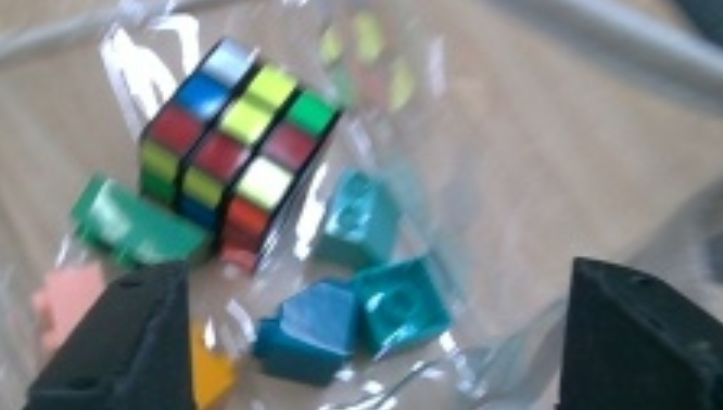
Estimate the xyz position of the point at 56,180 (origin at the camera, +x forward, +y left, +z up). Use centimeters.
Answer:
(29.0, 12.7, 1.0)

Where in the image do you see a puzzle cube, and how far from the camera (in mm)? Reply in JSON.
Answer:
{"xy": [232, 148], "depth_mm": 252}

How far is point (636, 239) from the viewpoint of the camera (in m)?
0.356

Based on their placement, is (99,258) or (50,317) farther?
(99,258)

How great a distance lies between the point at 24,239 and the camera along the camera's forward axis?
0.901ft

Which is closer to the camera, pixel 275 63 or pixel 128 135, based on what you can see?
pixel 128 135

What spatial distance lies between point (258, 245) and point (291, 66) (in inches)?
4.56

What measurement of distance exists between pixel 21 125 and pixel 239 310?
0.405ft

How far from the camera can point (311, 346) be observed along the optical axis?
0.255 meters

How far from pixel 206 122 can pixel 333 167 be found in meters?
0.086

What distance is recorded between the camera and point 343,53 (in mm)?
361

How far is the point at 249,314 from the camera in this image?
285 millimetres

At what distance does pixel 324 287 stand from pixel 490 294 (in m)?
0.089

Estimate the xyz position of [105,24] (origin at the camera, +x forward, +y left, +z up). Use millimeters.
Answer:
(330, 119, 84)

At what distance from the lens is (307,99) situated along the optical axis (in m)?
0.270

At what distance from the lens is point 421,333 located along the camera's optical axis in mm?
279

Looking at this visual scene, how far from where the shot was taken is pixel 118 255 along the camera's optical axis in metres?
0.258
